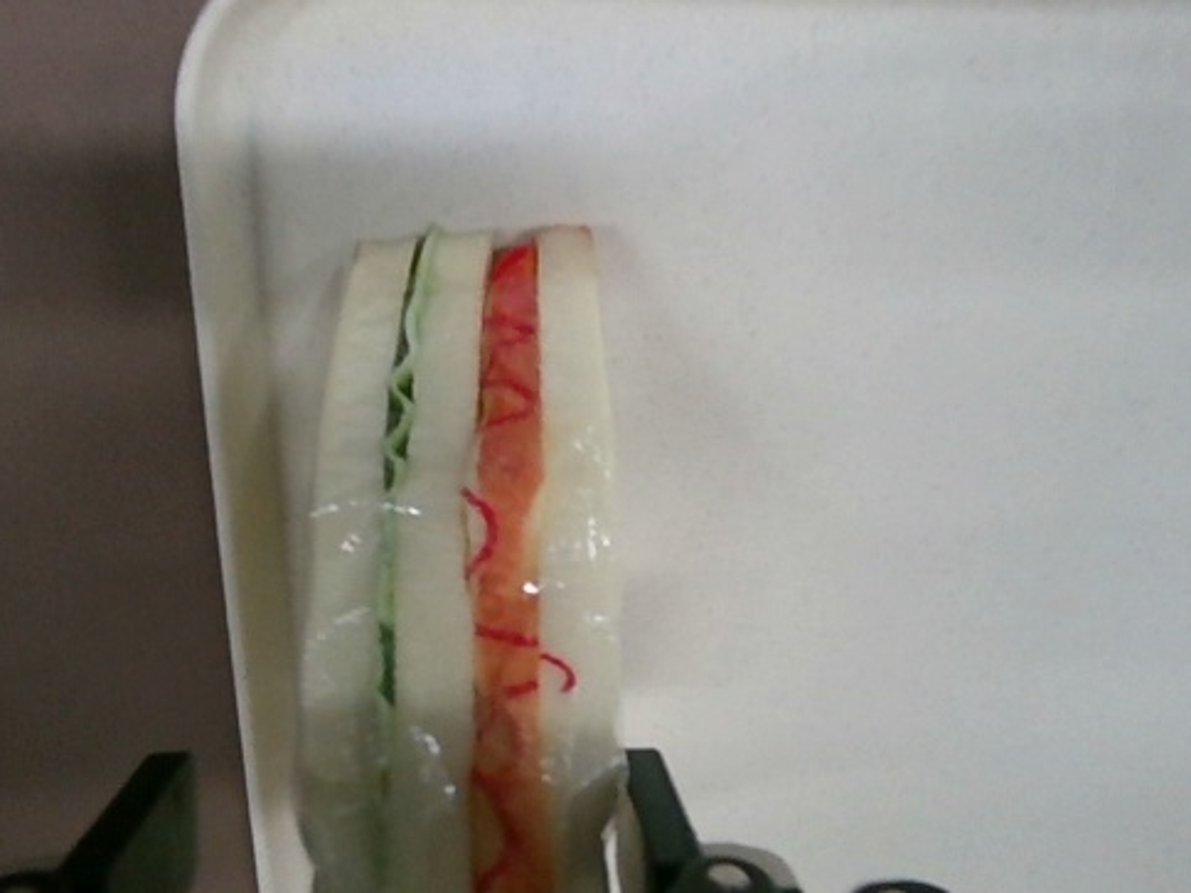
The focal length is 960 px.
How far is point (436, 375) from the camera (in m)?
0.15
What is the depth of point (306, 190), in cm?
18.8
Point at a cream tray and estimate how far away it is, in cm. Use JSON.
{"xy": [926, 325], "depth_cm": 20.4}
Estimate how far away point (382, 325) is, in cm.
15.7
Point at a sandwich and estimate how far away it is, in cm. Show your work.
Pixel: (463, 621)
Endpoints: (306, 619), (618, 619)
Apparent size = 618 - 306 = 312 px
True size ~ 4.4 cm
Depth = focal length * true size / apparent size = 960 * 4.4 / 312 = 13.5 cm
